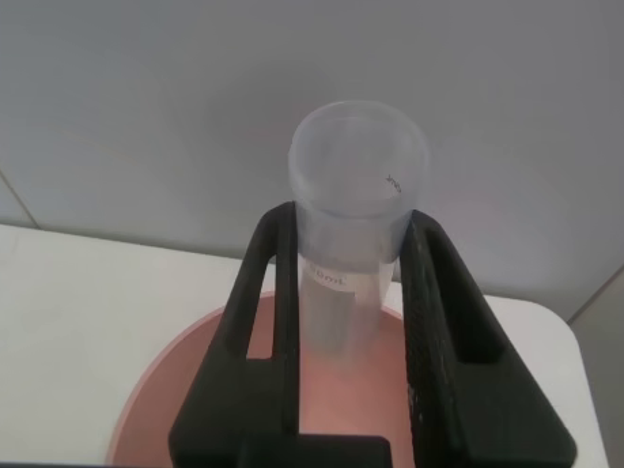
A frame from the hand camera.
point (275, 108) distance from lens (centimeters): 22.1
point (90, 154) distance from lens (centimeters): 26.2
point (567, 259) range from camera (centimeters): 27.6
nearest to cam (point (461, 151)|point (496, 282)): point (461, 151)
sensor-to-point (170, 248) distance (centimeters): 32.0
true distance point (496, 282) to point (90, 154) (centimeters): 27.3
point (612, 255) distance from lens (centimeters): 26.9
